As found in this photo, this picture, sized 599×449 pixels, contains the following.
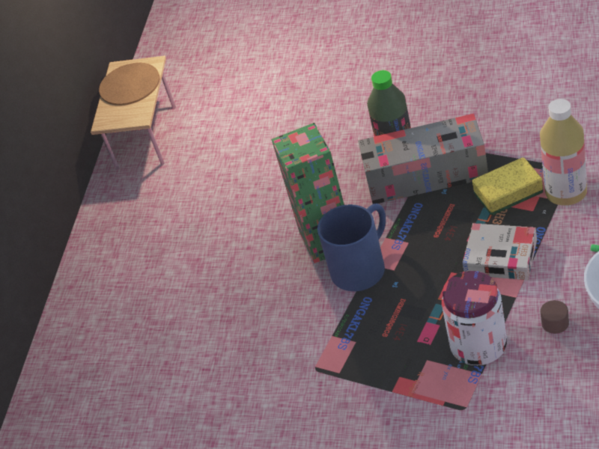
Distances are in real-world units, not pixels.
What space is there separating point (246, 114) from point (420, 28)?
0.34 meters

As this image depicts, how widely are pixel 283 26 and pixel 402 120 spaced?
1.498ft

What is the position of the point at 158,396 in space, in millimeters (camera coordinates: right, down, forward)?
(-195, 238, 1738)

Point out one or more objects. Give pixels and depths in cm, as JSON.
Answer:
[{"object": "jar", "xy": [474, 318], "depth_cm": 159.2}, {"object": "mug", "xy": [359, 256], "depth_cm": 174.5}]

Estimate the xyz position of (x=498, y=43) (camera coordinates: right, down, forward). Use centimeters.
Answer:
(33.4, -30.3, 210.9)

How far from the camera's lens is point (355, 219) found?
1.80 metres

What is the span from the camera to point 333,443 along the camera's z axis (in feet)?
5.33

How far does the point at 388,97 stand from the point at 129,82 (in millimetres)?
460

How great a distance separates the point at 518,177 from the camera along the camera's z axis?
1841 millimetres

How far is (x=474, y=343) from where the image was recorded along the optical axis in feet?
5.32

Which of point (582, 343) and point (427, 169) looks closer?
point (582, 343)

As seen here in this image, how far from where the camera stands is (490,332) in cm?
161.3

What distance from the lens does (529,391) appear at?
1.62 metres

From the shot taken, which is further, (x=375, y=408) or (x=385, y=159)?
(x=385, y=159)

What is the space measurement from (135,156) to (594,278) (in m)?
0.81

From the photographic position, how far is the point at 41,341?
185.4 cm

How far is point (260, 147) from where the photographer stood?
6.734 feet

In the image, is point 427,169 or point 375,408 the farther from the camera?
point 427,169
